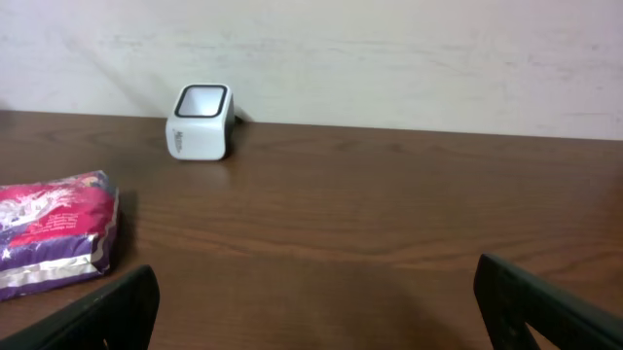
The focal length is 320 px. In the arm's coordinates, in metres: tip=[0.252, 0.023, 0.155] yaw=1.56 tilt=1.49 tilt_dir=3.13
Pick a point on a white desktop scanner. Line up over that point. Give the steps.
White desktop scanner: at (200, 122)
Where the gripper would land: below the image
Error right in the image ≈ -0.162 m
Error up in the image ≈ 0.373 m
Image right, in the arm's axes = (cos(yaw), sin(yaw)) = (cos(1.56), sin(1.56)) = (0.011, 1.000)
Image up, in the arm's axes = (-sin(yaw), cos(yaw)) = (-1.000, 0.011)
Move = error right * image right + error up * image up = -0.162 * (0.011, 1.000) + 0.373 * (-1.000, 0.011) = (-0.375, -0.158) m
Target = tip + move = (0.252, 0.023) + (-0.375, -0.158) = (-0.123, -0.135) m
Distance to move = sqrt((-0.375)^2 + (-0.158)^2) = 0.407 m
Lined up to begin with (within 0.02 m)? 0.407 >= 0.02, so no
